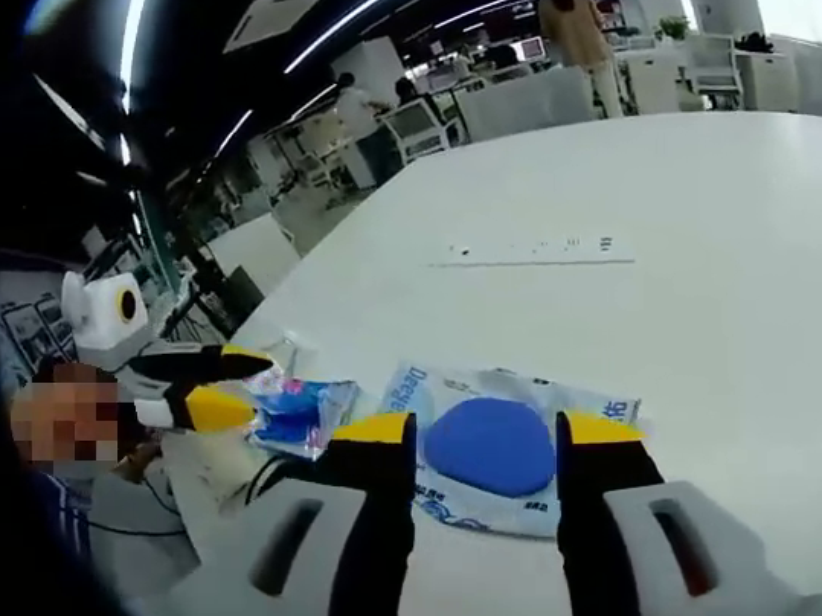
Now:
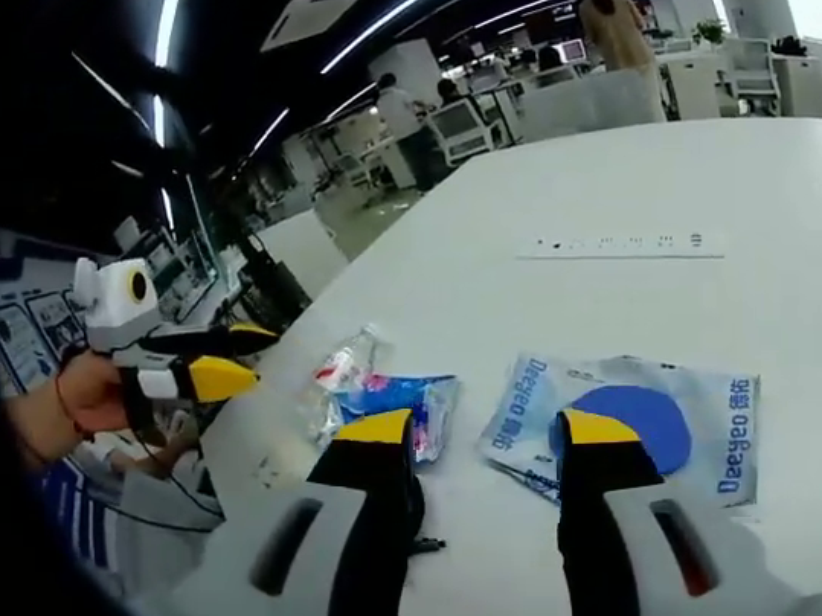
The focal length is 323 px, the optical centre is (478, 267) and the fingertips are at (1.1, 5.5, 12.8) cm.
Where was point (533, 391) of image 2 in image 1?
[410, 399]
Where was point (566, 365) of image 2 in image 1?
[443, 375]
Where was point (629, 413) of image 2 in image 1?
[497, 427]
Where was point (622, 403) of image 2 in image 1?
[491, 416]
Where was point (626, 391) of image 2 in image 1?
[498, 404]
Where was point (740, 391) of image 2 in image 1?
[615, 414]
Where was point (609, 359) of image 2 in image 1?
[486, 371]
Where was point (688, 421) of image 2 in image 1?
[555, 440]
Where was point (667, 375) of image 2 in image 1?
[539, 391]
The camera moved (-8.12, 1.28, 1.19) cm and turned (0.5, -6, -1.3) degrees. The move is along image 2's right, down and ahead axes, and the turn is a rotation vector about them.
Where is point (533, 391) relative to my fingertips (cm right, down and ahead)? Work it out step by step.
Match in image 1: (410, 399)
Lens distortion: too large to triangulate
Depth by eye ≈ 25.6 cm
Right of the camera ≈ 4.6 cm
Down from the camera ≈ 10.5 cm
Offset = (right, down, depth) - fingertips = (4.6, 10.5, 25.6) - (1.1, 5.5, 12.8) = (3.5, 5.0, 12.8) cm
Between the fingers? no
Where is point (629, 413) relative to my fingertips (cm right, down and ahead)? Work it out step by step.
Match in image 1: (497, 427)
Lens distortion: too large to triangulate
Depth by eye ≈ 20.8 cm
Right of the camera ≈ 11.4 cm
Down from the camera ≈ 11.2 cm
Offset = (right, down, depth) - fingertips = (11.4, 11.2, 20.8) - (1.1, 5.5, 12.8) = (10.3, 5.7, 8.0) cm
Between the fingers? no
